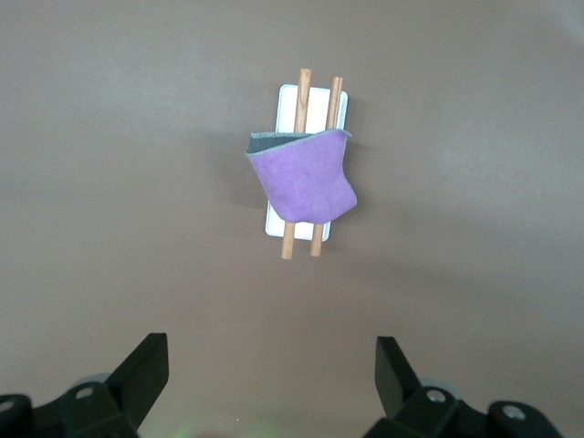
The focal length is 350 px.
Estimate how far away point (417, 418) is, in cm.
9.6
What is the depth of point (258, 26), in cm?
53.5
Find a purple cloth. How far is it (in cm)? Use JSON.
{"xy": [298, 166], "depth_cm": 43.9}
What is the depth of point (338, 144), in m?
0.47
